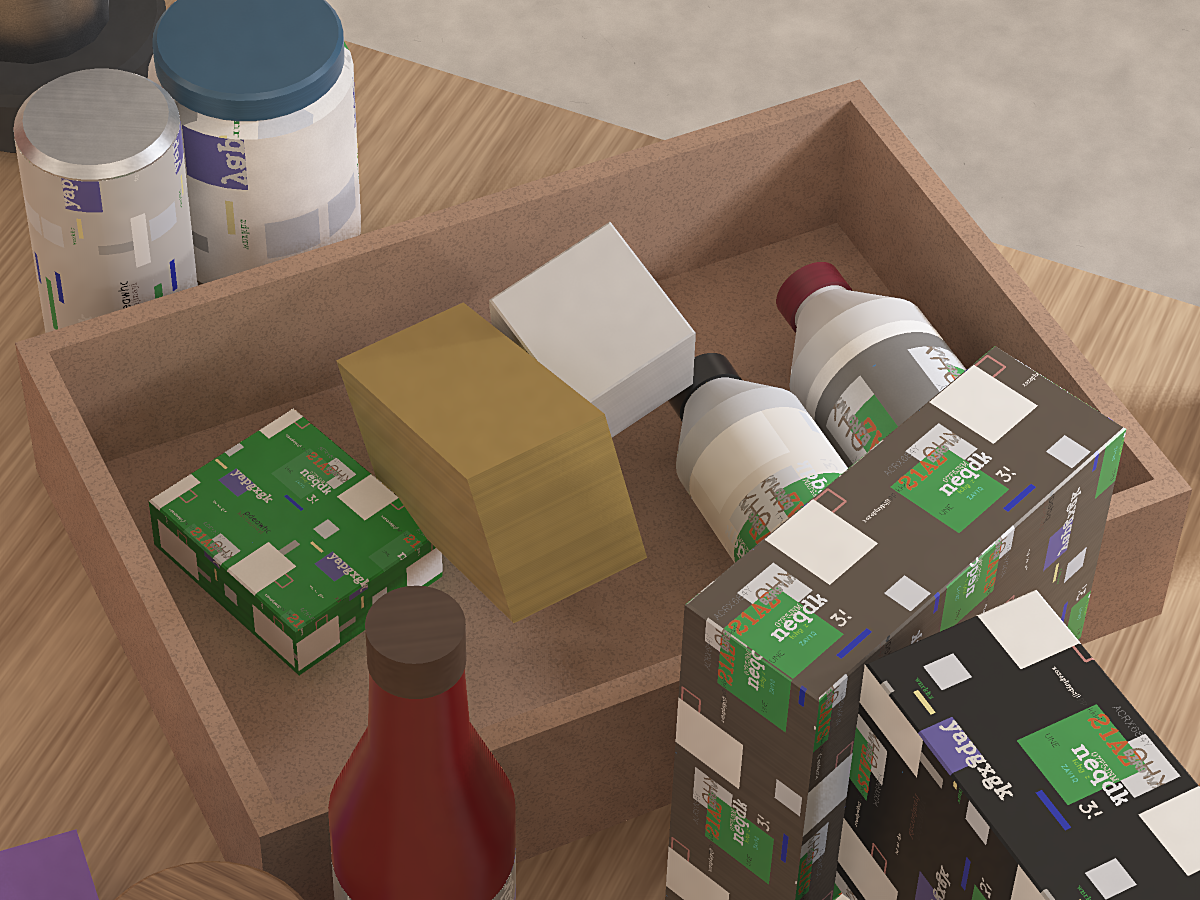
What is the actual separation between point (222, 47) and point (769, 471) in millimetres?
292

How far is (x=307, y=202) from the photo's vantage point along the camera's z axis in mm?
1293

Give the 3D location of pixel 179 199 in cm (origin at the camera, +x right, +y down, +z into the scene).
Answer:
(-17.1, -10.2, 124.7)

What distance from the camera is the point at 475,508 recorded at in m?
1.108

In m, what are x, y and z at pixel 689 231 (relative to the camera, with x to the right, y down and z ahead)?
(0.039, -0.094, 1.326)

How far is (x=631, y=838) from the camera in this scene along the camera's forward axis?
1.145 m

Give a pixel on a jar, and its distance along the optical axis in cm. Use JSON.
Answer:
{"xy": [261, 127], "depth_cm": 125.8}

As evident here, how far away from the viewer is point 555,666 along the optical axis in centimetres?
119.5

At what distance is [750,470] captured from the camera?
1.194 meters

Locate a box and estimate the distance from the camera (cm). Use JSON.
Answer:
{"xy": [292, 539], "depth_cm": 119.9}

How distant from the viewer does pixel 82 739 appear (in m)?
1.170

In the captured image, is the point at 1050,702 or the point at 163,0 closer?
the point at 1050,702

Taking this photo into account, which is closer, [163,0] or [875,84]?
[163,0]

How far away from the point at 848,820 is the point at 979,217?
1.353 m

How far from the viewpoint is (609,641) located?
3.950ft

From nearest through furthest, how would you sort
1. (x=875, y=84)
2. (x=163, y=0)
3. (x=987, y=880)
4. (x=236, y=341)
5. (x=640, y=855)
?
(x=987, y=880) < (x=640, y=855) < (x=236, y=341) < (x=163, y=0) < (x=875, y=84)

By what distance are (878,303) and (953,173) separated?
3.659ft

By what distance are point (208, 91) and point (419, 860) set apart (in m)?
0.411

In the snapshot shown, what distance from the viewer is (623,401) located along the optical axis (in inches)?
47.41
